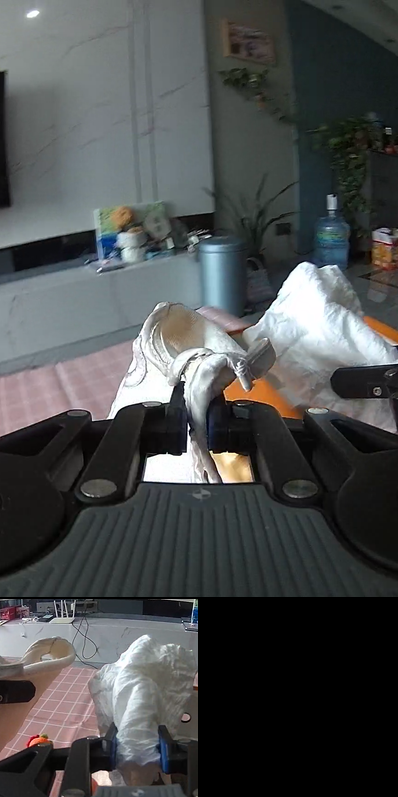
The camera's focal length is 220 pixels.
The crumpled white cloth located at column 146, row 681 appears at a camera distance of 0.4 feet.
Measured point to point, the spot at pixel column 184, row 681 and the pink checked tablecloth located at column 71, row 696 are 1.5 feet apart.
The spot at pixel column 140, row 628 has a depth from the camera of 5.0 feet.
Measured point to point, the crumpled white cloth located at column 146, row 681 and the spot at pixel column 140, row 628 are 5.0 feet apart.
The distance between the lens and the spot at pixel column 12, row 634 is 6.0 feet.
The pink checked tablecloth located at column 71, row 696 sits 1.9 feet from the camera.
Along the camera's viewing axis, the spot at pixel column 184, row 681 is 0.5 feet out.
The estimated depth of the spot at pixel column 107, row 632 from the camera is 5.3 feet.
